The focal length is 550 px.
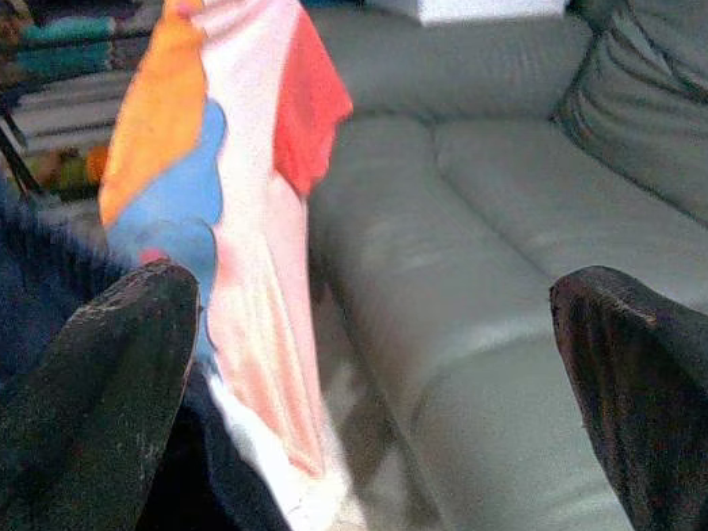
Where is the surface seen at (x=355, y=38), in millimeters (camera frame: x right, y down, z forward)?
(2, -376, 890)

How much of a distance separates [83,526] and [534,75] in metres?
1.018

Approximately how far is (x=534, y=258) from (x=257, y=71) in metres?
0.390

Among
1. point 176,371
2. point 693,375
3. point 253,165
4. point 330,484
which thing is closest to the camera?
point 693,375

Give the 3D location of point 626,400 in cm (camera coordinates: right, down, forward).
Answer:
(4.0, 2.0, 8.2)

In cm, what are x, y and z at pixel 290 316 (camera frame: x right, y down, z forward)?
(-6.6, 5.2, 55.7)

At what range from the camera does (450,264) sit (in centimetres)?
62.2

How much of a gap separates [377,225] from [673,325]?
61.1 cm

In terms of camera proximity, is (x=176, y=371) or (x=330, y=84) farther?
(x=330, y=84)

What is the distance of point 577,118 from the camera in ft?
2.977

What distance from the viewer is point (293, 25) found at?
1.768 ft

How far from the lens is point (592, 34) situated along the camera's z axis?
0.981 m

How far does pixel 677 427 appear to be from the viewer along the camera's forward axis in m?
0.071

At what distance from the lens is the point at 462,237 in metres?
0.669

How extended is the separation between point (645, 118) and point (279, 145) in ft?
1.905

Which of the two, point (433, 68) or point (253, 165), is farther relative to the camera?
point (433, 68)

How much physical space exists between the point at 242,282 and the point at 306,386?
155 mm

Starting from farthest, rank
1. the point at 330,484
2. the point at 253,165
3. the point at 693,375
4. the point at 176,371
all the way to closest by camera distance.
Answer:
the point at 330,484
the point at 253,165
the point at 176,371
the point at 693,375

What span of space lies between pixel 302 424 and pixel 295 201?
9.38 inches

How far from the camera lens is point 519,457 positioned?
43.9 cm

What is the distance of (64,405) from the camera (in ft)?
0.204

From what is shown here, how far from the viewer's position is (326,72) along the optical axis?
612 mm

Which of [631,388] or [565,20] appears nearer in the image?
[631,388]
